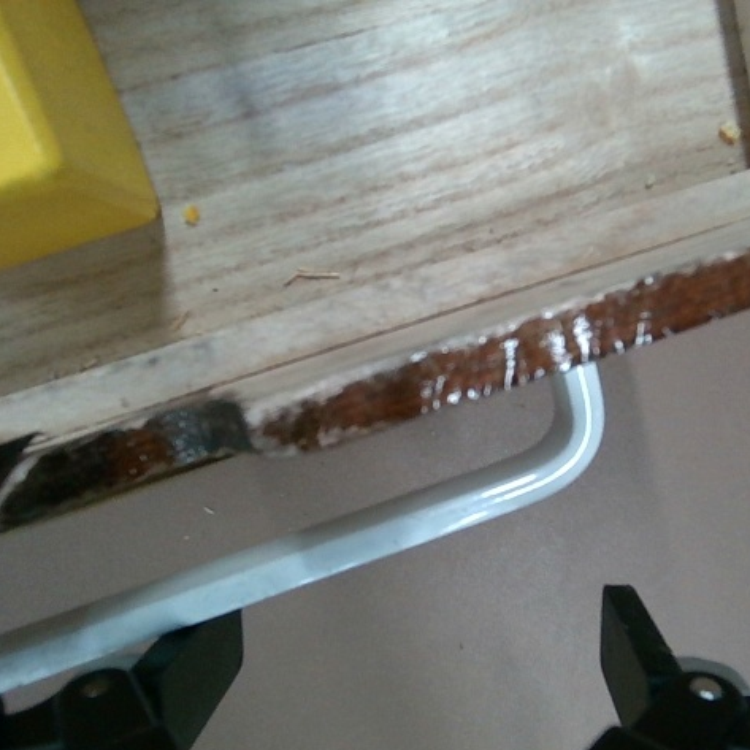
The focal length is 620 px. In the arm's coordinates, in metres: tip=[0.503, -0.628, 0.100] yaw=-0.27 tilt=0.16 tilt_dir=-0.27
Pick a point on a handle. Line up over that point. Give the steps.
Handle: at (422, 508)
Spot straight below the gripper: (396, 507)
Gap right in the picture: about -0.001 m
Gap up in the picture: about 0.039 m
Picture right, in the arm's axes = (cos(yaw), sin(yaw)) = (cos(-0.27), sin(-0.27)) = (0.964, -0.267)
Picture up, in the arm's axes = (-sin(yaw), cos(yaw)) = (0.267, 0.964)
Move = gap right * picture right + gap up * picture up = -0.001 * (0.964, -0.267) + 0.039 * (0.267, 0.964) = (0.009, 0.038) m
Target = tip + move = (0.503, -0.628) + (0.009, 0.038) = (0.512, -0.590) m
Distance to move = sqrt(0.009^2 + 0.038^2) = 0.039 m
Lined up already (within 0.02 m)? 0.039 >= 0.02, so no
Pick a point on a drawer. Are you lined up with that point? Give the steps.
Drawer: at (422, 175)
Spot straight below the gripper: (396, 507)
Gap right in the picture: about 0.003 m
Gap up in the picture: about 0.113 m
Picture right, in the arm's axes = (cos(yaw), sin(yaw)) = (cos(-0.27), sin(-0.27)) = (0.964, -0.267)
Picture up, in the arm's axes = (-sin(yaw), cos(yaw)) = (0.267, 0.964)
Move = gap right * picture right + gap up * picture up = 0.003 * (0.964, -0.267) + 0.113 * (0.267, 0.964) = (0.033, 0.108) m
Target = tip + move = (0.503, -0.628) + (0.033, 0.108) = (0.536, -0.520) m
Distance to move = sqrt(0.033^2 + 0.108^2) = 0.113 m
Lined up (within 0.02 m)? 0.113 >= 0.02, so no
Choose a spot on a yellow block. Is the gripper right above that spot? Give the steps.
Yellow block: at (18, 143)
Spot straight below the gripper: (396, 507)
Gap right in the picture: about -0.062 m
Gap up in the picture: about 0.105 m
Picture right, in the arm's axes = (cos(yaw), sin(yaw)) = (cos(-0.27), sin(-0.27)) = (0.964, -0.267)
Picture up, in the arm's axes = (-sin(yaw), cos(yaw)) = (0.267, 0.964)
Move = gap right * picture right + gap up * picture up = -0.062 * (0.964, -0.267) + 0.105 * (0.267, 0.964) = (-0.032, 0.118) m
Target = tip + move = (0.503, -0.628) + (-0.032, 0.118) = (0.471, -0.510) m
Distance to move = sqrt((-0.032)^2 + 0.118^2) = 0.122 m
Lined up (within 0.02 m)? 0.122 >= 0.02, so no
